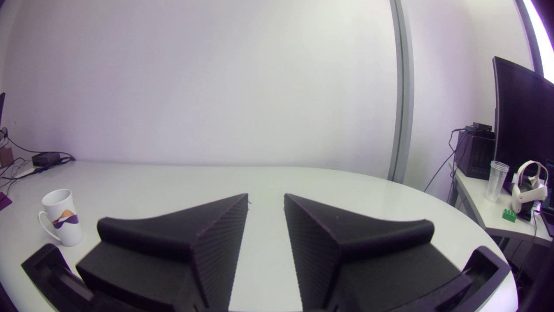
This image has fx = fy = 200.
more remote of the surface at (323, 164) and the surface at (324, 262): surface at (323, 164)
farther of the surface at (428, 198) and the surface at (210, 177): surface at (210, 177)
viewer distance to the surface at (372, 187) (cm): 59.8
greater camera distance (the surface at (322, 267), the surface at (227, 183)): surface at (227, 183)
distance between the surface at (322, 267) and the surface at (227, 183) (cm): 57.4
